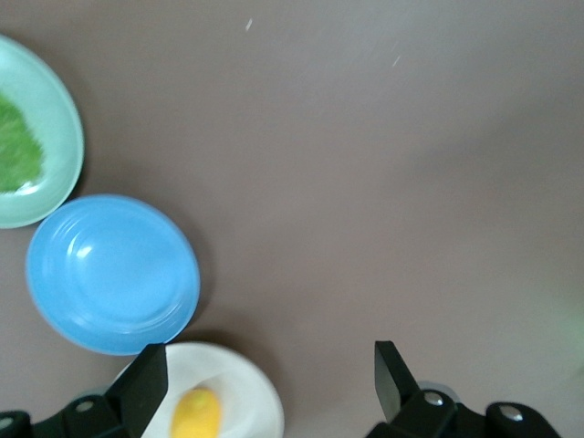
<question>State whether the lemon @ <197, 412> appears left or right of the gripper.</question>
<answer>left</answer>
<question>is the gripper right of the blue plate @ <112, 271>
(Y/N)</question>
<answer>Y</answer>
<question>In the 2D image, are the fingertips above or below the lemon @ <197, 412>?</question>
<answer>above</answer>
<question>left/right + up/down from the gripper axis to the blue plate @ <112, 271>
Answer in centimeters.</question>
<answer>20 to the left, 3 down</answer>
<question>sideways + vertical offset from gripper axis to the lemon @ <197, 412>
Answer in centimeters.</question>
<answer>10 to the left, 20 down</answer>
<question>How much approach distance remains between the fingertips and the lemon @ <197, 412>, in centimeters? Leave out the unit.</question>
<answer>23</answer>
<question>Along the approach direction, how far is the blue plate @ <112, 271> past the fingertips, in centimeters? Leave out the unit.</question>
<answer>26</answer>
